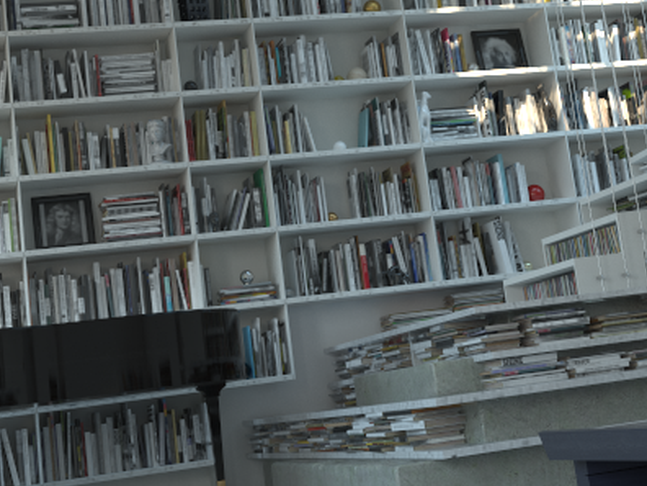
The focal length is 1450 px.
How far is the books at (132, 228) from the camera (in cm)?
737.8
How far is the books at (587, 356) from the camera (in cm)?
556.6
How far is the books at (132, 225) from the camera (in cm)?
737.9
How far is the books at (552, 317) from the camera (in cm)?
567.9
